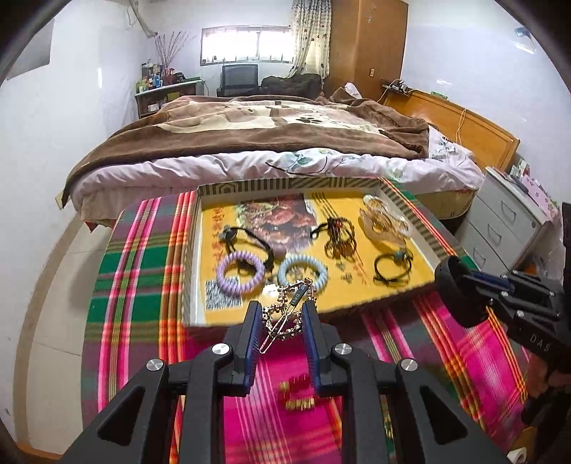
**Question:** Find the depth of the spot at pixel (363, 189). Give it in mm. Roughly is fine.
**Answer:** 382 millimetres

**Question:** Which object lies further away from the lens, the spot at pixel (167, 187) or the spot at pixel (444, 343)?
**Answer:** the spot at pixel (167, 187)

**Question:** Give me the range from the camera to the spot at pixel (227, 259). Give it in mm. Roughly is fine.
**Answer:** 242 millimetres

